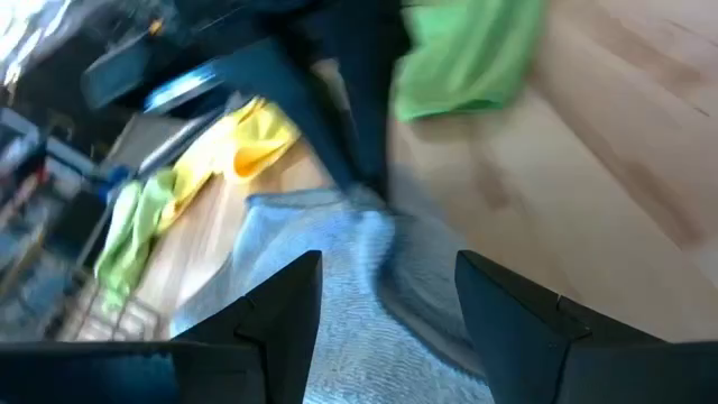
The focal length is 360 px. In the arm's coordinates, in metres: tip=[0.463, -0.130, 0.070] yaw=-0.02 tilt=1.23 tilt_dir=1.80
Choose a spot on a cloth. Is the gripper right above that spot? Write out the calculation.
Cloth: pixel (475, 35)
Where the gripper would land: (488, 359)
Offset right in the picture ~ 0.058 m (measured in the arm's xy plane; from this camera angle, the point appears left of the landing spot)
Offset up in the picture ~ 0.232 m
Picture right, in the arm's axes = (cos(yaw), sin(yaw)) = (cos(-0.02), sin(-0.02)) = (1.000, -0.020)
Picture up, in the arm's axes = (-sin(yaw), cos(yaw)) = (0.020, 1.000)
Move = offset right * picture right + offset up * picture up = 0.058 * (1.000, -0.020) + 0.232 * (0.020, 1.000) = (0.063, 0.231) m
Target = tip + move = (0.463, -0.130) + (0.063, 0.231) = (0.526, 0.101) m
Length of the move = sqrt(0.063**2 + 0.231**2) = 0.239 m
Lined up (within 0.02 m)? 0.239 >= 0.02, so no
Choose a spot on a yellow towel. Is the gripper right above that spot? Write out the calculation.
Yellow towel: pixel (245, 141)
Where the gripper would land: (488, 359)
Offset right in the picture ~ -0.219 m
Offset up in the picture ~ 0.307 m
Picture right, in the arm's axes = (cos(yaw), sin(yaw)) = (cos(-0.02), sin(-0.02)) = (1.000, -0.020)
Picture up, in the arm's axes = (-sin(yaw), cos(yaw)) = (0.020, 1.000)
Move = offset right * picture right + offset up * picture up = -0.219 * (1.000, -0.020) + 0.307 * (0.020, 1.000) = (-0.213, 0.311) m
Target = tip + move = (0.463, -0.130) + (-0.213, 0.311) = (0.250, 0.181) m
Length of the move = sqrt((-0.213)**2 + 0.311**2) = 0.377 m
Lined up (within 0.02 m)? 0.377 >= 0.02, so no
